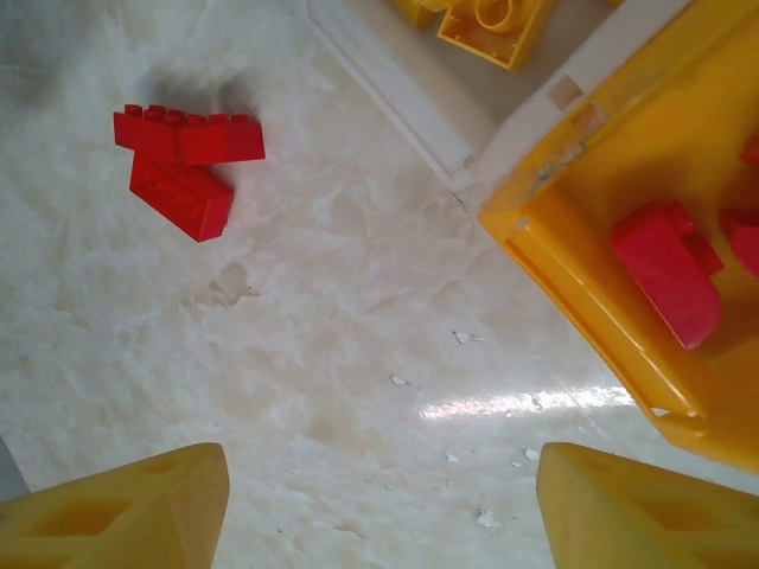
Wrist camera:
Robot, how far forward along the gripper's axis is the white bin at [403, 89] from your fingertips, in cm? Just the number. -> 12
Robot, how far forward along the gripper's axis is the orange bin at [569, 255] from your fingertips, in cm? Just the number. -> 8
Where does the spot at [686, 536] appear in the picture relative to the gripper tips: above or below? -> below
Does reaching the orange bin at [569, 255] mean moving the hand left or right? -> right
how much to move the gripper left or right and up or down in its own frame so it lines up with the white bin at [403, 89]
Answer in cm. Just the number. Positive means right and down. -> 1, -6
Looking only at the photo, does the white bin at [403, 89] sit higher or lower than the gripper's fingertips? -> higher
